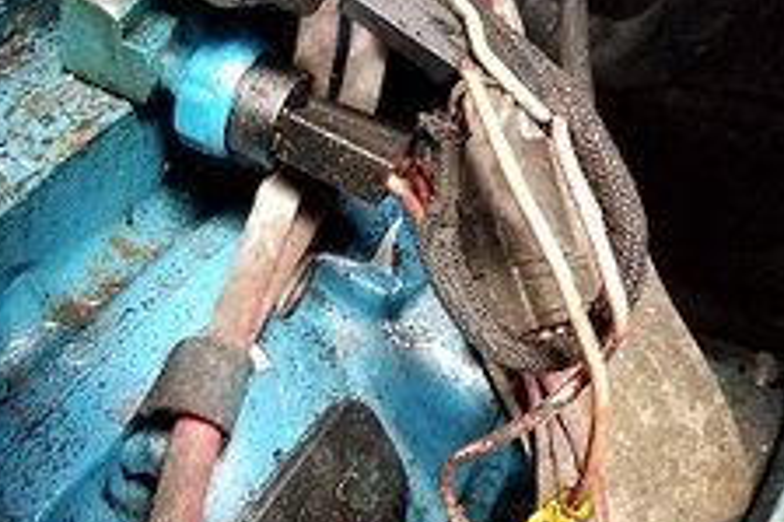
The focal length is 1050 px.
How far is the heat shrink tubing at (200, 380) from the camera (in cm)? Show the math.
Opposite edges: (199, 334), (168, 425)
Real size ≈ 2.4 cm
Size in the image = √((199 - 168)² + (425 - 334)²) = 96 px
Distance from the camera = focal length × real size / size in the image = 1050 × 2.4 / 96 = 26.2 cm
